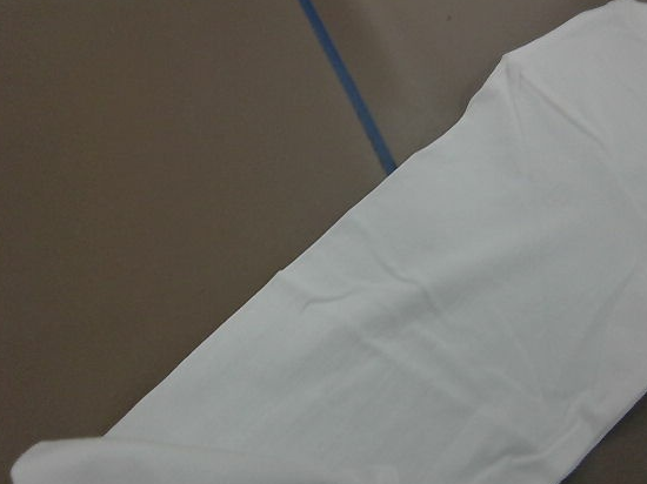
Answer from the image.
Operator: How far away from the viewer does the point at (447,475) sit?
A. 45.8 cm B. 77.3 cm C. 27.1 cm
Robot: C. 27.1 cm
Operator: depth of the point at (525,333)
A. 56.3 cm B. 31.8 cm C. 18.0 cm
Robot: B. 31.8 cm
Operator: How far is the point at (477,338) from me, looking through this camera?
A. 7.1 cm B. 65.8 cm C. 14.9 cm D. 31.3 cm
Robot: D. 31.3 cm
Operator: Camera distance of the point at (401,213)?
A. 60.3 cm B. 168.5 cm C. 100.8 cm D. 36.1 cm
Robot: D. 36.1 cm
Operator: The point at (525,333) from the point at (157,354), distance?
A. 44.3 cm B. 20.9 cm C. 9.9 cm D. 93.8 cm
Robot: B. 20.9 cm
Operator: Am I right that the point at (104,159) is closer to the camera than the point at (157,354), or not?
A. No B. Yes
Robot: A. No
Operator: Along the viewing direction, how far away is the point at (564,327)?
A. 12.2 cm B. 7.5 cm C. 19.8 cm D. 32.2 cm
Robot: D. 32.2 cm
